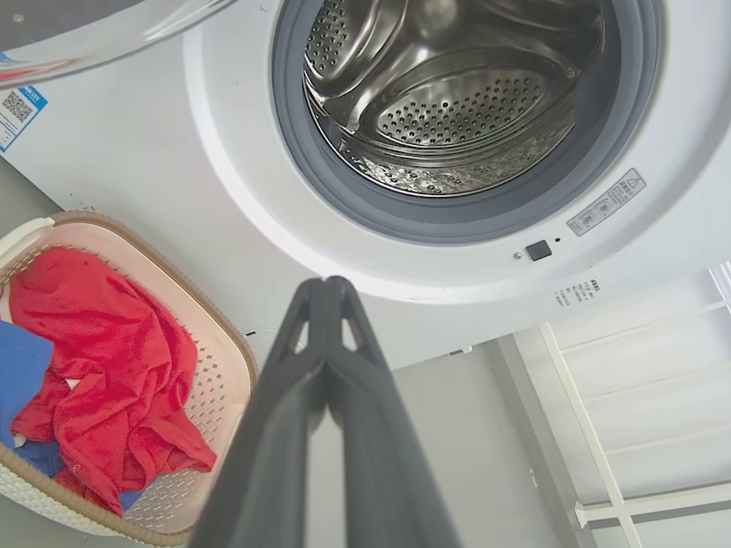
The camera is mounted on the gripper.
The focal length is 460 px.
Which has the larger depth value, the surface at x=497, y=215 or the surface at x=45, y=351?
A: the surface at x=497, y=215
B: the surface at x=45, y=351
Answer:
A
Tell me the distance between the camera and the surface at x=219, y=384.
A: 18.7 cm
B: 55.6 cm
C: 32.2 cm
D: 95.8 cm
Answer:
B
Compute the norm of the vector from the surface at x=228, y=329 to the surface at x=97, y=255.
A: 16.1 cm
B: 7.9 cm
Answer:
A
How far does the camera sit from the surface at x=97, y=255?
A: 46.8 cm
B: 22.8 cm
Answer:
A
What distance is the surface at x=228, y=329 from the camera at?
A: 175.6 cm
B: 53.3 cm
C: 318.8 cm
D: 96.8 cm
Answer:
B
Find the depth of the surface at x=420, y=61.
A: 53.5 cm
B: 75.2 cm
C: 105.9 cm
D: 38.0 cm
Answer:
B
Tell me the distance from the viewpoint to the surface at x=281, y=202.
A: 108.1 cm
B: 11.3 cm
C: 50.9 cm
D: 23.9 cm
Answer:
C
